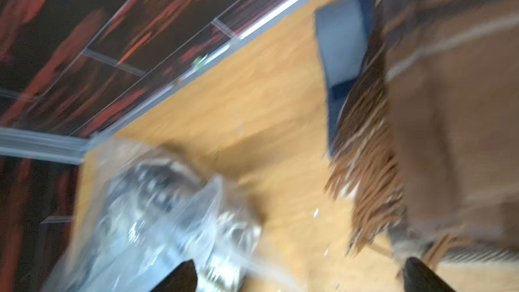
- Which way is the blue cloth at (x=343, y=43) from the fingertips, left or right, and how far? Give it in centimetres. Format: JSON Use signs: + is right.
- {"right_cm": 6.1}
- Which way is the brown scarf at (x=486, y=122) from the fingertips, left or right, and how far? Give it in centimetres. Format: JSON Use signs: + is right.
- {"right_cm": 12.8}
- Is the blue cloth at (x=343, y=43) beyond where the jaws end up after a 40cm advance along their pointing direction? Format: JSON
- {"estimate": false}
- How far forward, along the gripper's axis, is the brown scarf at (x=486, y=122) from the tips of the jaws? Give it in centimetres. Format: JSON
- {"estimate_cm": 7.6}
